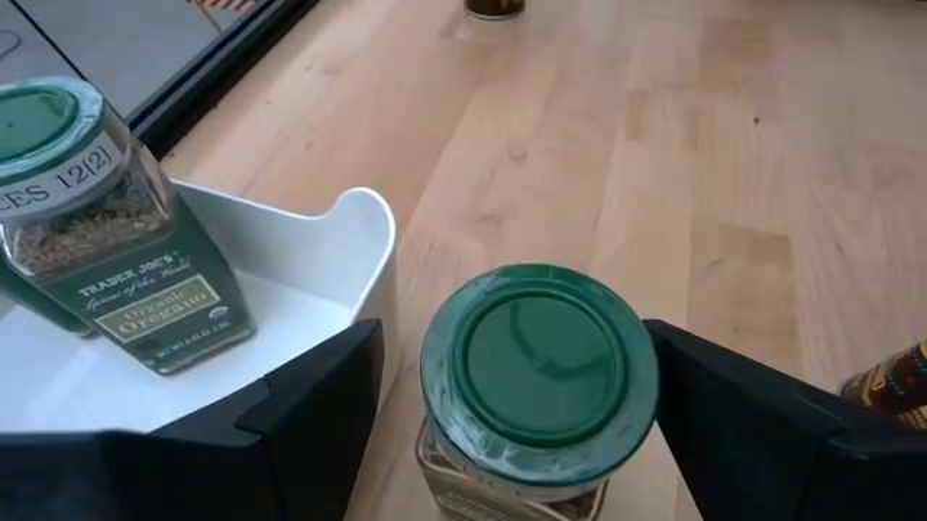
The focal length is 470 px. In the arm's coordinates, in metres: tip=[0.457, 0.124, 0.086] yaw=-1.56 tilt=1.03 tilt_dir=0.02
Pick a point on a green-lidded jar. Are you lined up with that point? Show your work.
Green-lidded jar: pixel (538, 388)
Going straight down, the gripper lands at: (510, 347)
Error right in the picture: about 0.002 m
Error up in the picture: about -0.020 m
Picture right, in the arm's axes = (cos(yaw), sin(yaw)) = (cos(-1.56), sin(-1.56)) = (0.011, -1.000)
Picture up, in the arm's axes = (-sin(yaw), cos(yaw)) = (1.000, 0.011)
Move = error right * picture right + error up * picture up = 0.002 * (0.011, -1.000) + (-0.020) * (1.000, 0.011) = (-0.020, -0.002) m
Goal = tip + move = (0.457, 0.124) + (-0.020, -0.002) = (0.437, 0.122) m
Distance to move = sqrt((-0.020)^2 + (-0.002)^2) = 0.02010 m
Lined up (within 0.02 m)? 0.02010 >= 0.02, so no
